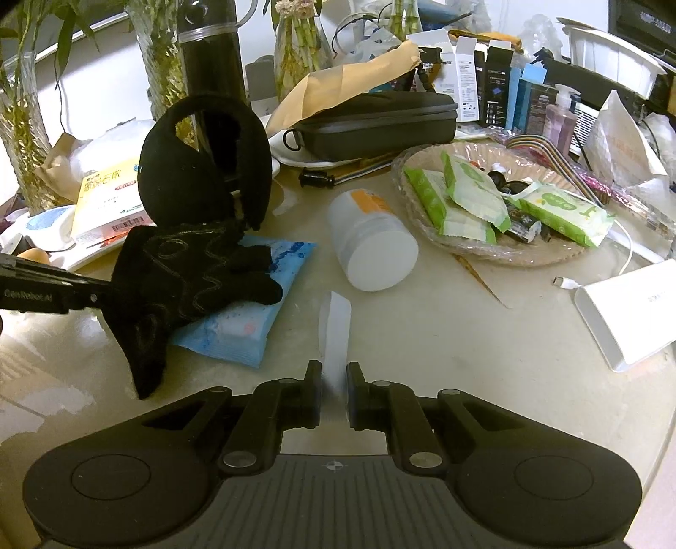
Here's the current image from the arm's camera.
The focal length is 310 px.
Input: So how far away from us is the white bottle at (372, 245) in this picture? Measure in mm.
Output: 208 mm.
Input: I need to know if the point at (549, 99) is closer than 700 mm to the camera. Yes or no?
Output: Yes.
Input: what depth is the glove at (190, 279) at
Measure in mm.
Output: 206 mm.
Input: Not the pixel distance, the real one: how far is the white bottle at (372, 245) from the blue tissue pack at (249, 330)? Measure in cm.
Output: 9.7 cm.
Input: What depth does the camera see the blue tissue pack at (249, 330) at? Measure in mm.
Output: 194 mm.
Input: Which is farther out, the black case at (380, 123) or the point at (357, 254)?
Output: The black case at (380, 123).
